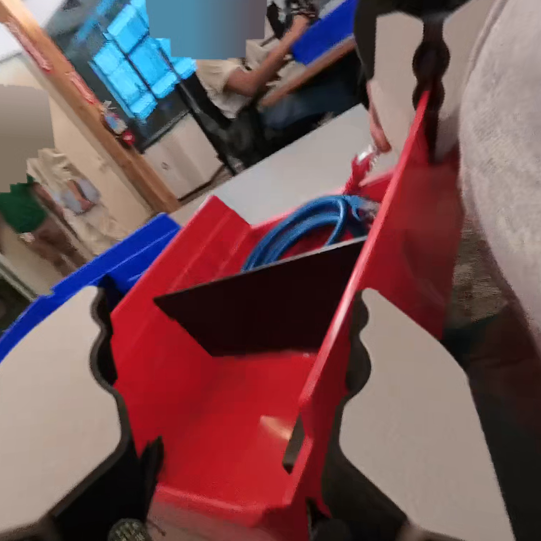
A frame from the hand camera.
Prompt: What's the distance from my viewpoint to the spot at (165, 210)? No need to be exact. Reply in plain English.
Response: The depth is 4.0 m.

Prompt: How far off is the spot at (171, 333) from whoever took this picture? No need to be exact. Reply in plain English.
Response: 0.3 m or so.

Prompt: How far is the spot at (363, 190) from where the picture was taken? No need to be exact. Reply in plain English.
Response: That's 0.3 m.

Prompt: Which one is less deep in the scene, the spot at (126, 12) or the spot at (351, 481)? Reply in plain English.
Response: Going with the spot at (351, 481).

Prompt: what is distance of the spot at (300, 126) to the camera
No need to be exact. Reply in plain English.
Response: 2.3 m.

